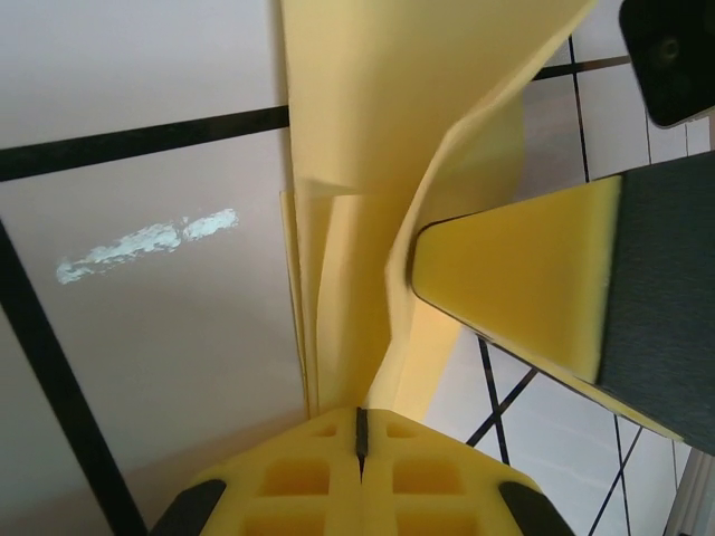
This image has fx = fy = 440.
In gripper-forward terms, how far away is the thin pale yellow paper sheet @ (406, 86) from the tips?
1.7 in
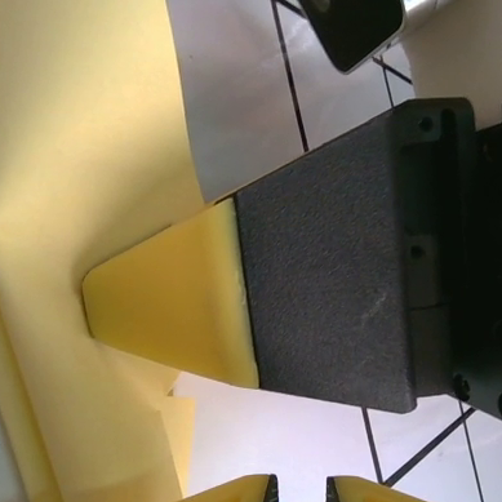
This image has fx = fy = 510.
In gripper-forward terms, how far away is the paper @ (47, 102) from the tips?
1.5 in
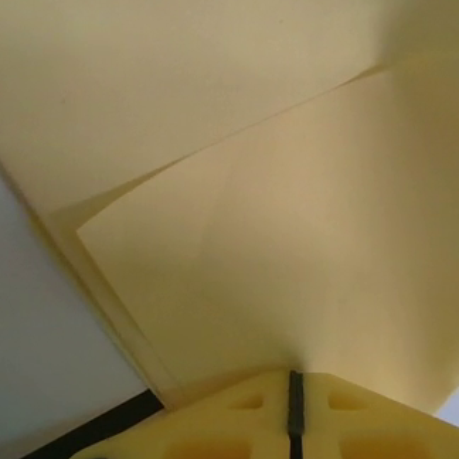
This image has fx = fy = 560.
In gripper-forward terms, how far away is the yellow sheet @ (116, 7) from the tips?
0.5 in
